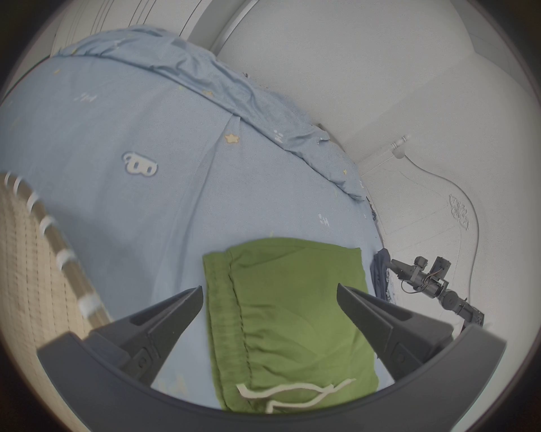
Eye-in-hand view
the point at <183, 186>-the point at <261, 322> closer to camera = the point at <261, 322>
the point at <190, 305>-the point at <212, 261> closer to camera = the point at <190, 305>
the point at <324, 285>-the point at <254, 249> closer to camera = the point at <254, 249>
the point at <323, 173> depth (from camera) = 53.7 cm
